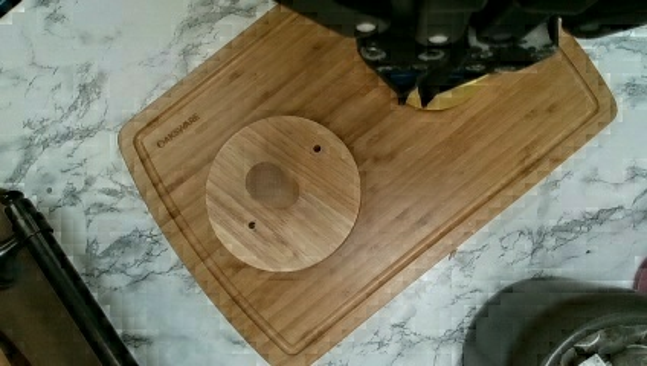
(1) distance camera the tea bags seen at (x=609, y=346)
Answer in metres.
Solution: Roughly 0.295 m from the viewpoint.
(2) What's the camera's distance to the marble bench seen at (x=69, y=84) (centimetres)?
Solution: Estimated at 50.1 cm.
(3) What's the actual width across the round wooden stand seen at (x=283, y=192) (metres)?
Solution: Looks like 0.138 m.
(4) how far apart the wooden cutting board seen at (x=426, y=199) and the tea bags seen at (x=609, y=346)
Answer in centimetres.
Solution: About 18.8 cm, straight-line.
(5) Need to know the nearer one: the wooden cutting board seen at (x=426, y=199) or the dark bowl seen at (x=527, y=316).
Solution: The dark bowl is closer to the camera.
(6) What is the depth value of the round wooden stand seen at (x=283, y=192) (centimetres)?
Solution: Somewhere near 38.0 cm.
